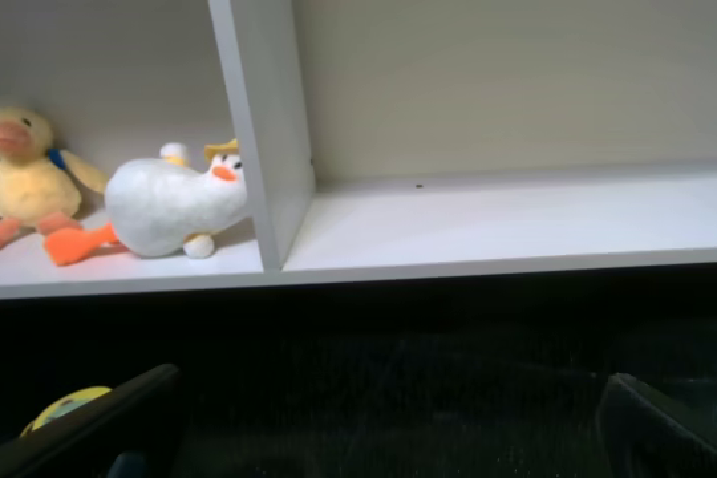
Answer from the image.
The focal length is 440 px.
sideways move to the duck located at (20, 173) - 0.333 metres to the left.
the divider located at (264, 133) approach depth from the fingertips - 0.217 metres.
tool-frame planar gripper move to the divider located at (264, 133) - 0.091 metres to the left; 0.001 metres up.
the duck located at (20, 173) camera depth - 0.379 metres.
